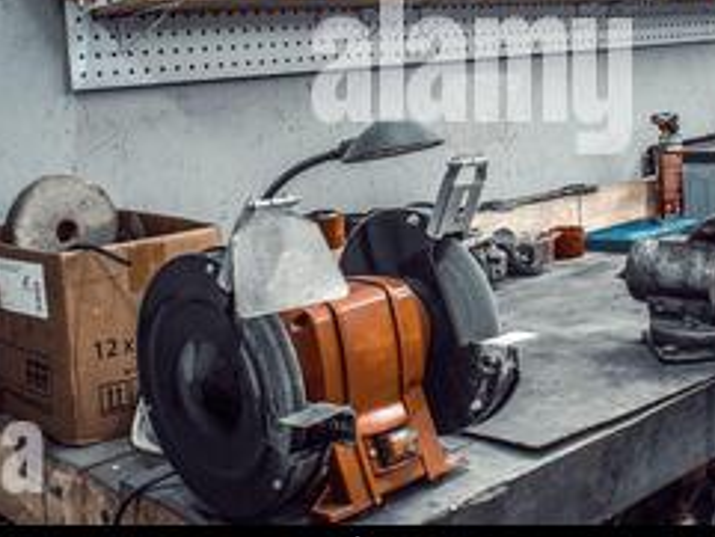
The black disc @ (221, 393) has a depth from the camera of 150.3cm.
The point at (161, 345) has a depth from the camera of 156.2cm.
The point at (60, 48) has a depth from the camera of 204.2cm.
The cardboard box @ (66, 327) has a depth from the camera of 167.0cm.
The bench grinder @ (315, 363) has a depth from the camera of 150.6cm.
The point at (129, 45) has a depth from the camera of 210.3cm.
